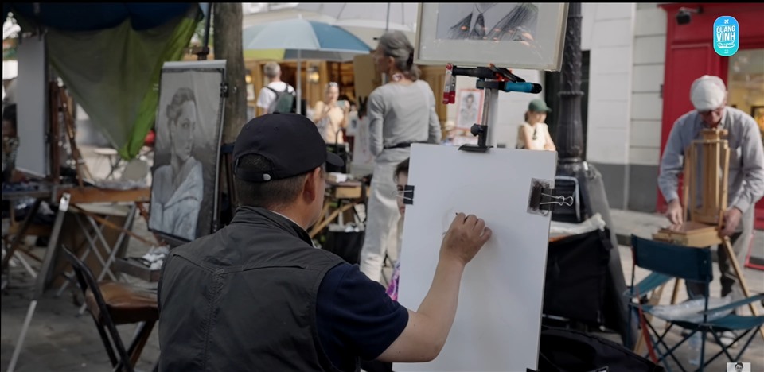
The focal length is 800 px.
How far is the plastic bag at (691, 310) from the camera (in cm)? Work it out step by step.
Edge pixels: (652, 314), (732, 301)
Physical size ≈ 37.1 cm
Apparent size = √((732 − 652)² + (314 − 301)²) = 81 px
Depth = focal length × physical size / apparent size = 800 × 37.1 / 81 = 366.4 cm
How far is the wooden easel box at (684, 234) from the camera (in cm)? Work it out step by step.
Edge pixels: (656, 230), (722, 241)
Physical size ≈ 31.6 cm
Apparent size = √((722 − 656)² + (241 − 230)²) = 67 px
Depth = focal length × physical size / apparent size = 800 × 31.6 / 67 = 377.3 cm
